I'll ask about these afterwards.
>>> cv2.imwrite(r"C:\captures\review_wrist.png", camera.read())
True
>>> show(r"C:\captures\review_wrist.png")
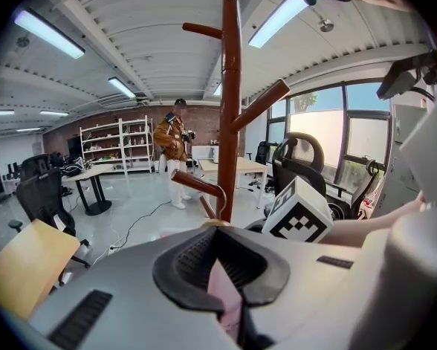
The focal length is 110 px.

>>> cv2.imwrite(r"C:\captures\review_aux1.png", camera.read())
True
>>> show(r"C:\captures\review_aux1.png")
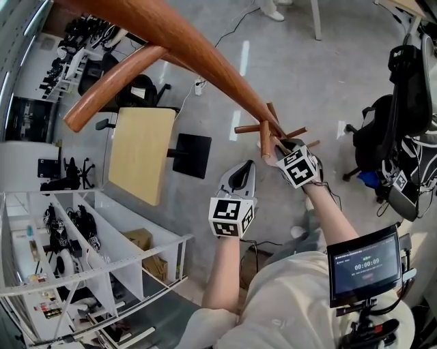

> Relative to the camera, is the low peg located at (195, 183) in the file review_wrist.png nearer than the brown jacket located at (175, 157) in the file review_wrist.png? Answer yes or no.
yes
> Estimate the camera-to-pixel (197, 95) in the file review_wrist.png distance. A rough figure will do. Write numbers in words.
three hundred ninety-seven centimetres
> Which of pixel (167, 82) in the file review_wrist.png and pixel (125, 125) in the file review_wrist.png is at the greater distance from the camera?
pixel (125, 125) in the file review_wrist.png
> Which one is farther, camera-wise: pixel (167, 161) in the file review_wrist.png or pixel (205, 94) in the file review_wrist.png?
pixel (205, 94) in the file review_wrist.png
